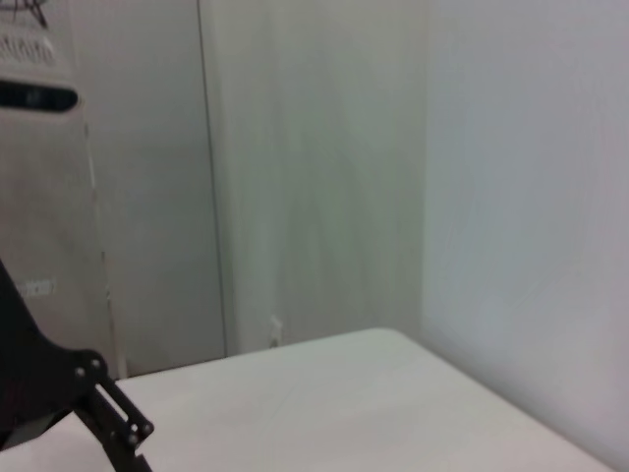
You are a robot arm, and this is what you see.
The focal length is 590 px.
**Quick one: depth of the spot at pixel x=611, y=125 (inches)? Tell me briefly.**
The depth of the spot at pixel x=611, y=125 is 19.7 in.

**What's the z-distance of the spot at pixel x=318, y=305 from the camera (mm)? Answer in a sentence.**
The range from the camera to the spot at pixel x=318, y=305 is 1147 mm.

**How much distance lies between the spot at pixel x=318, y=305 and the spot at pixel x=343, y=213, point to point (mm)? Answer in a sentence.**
The 3D distance between the spot at pixel x=318, y=305 and the spot at pixel x=343, y=213 comes to 228 mm.

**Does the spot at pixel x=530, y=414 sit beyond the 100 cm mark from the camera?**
no

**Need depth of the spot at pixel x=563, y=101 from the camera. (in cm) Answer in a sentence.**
From where the picture was taken, the spot at pixel x=563, y=101 is about 54.3 cm away.

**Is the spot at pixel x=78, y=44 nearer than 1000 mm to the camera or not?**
no

